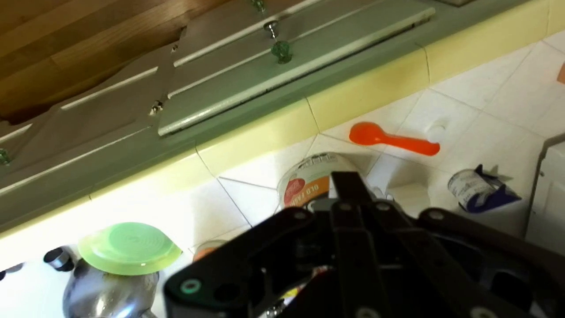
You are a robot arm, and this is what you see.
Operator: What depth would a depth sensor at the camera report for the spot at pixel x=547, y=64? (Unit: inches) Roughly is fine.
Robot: The range from the camera to the spot at pixel x=547, y=64 is 17 in.
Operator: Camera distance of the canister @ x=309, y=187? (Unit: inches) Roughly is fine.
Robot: The estimated depth of the canister @ x=309, y=187 from the camera is 16 in.
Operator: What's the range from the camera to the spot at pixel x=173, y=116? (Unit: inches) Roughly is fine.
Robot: The camera is separated from the spot at pixel x=173, y=116 by 20 in.
